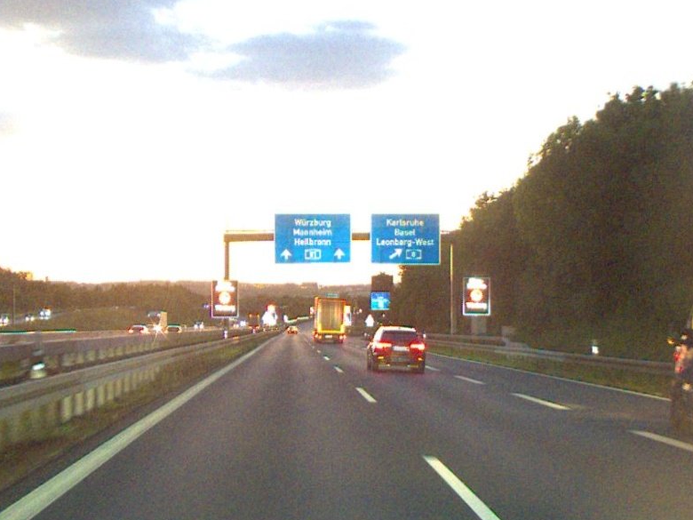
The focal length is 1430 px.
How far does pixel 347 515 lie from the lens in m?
11.2

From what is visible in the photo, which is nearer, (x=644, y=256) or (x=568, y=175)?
(x=644, y=256)

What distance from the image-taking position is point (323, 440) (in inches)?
716

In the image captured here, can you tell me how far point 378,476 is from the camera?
14282 mm

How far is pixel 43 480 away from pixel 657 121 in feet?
212

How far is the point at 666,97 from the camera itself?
251 feet

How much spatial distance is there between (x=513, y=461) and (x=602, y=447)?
8.87 ft

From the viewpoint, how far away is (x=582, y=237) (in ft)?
230

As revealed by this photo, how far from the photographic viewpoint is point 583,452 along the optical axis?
17279 millimetres

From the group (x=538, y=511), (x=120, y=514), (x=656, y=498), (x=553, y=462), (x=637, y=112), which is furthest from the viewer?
(x=637, y=112)

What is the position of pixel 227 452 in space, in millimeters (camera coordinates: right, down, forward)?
(-1362, 2108, 16361)

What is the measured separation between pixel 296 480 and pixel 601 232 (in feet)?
193

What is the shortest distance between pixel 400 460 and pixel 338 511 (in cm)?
437

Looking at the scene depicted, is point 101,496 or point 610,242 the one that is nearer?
point 101,496

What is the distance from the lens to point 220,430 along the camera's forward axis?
19517mm

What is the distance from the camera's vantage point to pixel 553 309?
79781 millimetres

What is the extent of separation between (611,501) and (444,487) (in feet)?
5.38

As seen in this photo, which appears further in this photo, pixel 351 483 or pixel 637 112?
pixel 637 112

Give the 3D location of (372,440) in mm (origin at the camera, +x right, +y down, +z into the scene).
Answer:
(341, 2219, 18461)

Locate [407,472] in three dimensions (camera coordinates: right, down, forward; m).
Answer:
(0.62, 2.05, 14.53)

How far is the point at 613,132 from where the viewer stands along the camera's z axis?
79115 millimetres

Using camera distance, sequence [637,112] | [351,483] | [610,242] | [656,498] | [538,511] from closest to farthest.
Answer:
[538,511], [656,498], [351,483], [610,242], [637,112]

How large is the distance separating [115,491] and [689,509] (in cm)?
493
